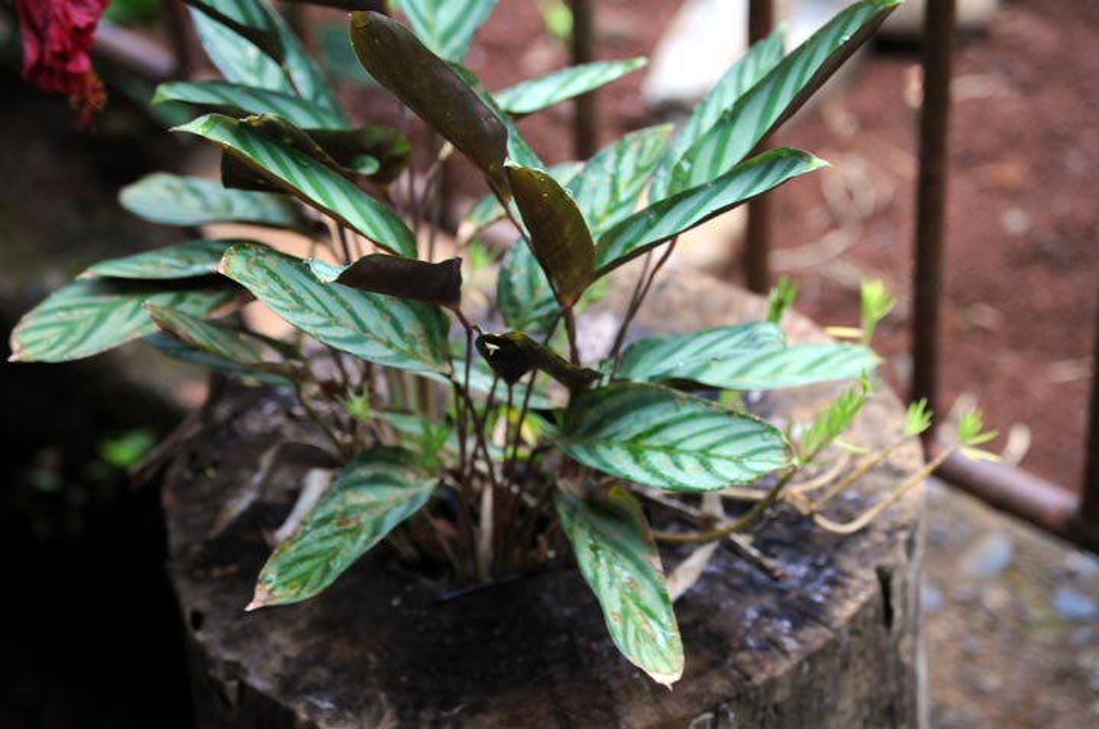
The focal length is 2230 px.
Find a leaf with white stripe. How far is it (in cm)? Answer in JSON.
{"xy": [306, 179], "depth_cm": 108.9}
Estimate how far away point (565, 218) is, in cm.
107.0
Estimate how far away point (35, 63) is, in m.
1.18
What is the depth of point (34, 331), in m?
1.15
